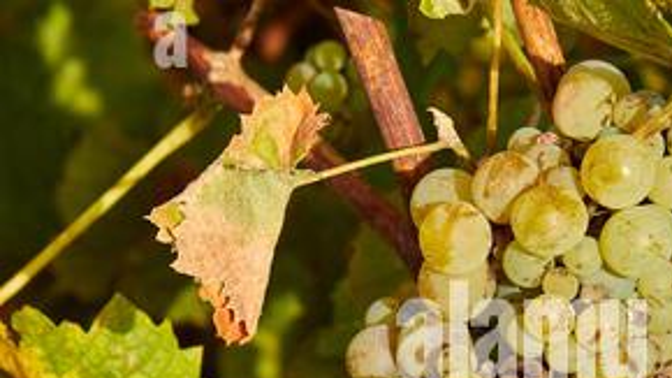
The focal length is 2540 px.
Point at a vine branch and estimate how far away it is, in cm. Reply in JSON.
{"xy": [318, 158], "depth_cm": 53.0}
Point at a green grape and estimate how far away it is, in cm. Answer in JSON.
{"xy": [638, 237], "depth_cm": 47.2}
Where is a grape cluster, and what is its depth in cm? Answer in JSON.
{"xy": [545, 360], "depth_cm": 47.6}
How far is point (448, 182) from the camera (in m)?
0.48
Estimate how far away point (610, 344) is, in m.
0.47
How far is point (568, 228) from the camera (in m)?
0.47
